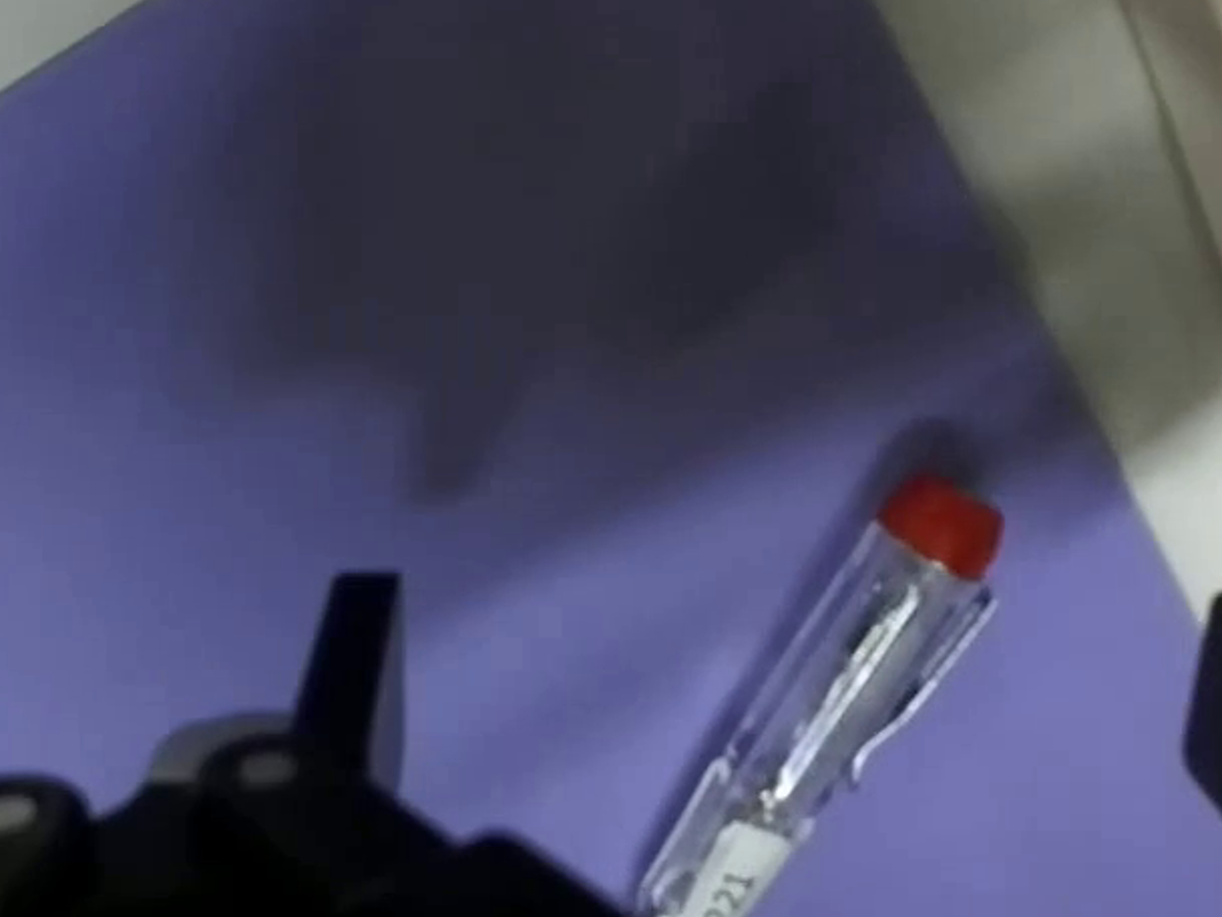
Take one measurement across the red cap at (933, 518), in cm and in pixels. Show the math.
Real size: about 1.5 cm
Opposite edges: (891, 494), (996, 554)
Size in the image = sqrt((996 - 891)^2 + (554 - 494)^2) = 121 px
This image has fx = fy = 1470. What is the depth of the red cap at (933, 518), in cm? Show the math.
Distance from the camera = focal length * real size / size in the image = 1470 * 1.5 / 121 = 18.2 cm
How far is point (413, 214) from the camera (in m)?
0.18
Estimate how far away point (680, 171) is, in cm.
18.5
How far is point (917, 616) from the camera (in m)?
0.19
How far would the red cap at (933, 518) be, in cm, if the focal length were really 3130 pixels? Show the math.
Distance from the camera = focal length * real size / size in the image = 3130 * 1.5 / 121 = 38.8 cm
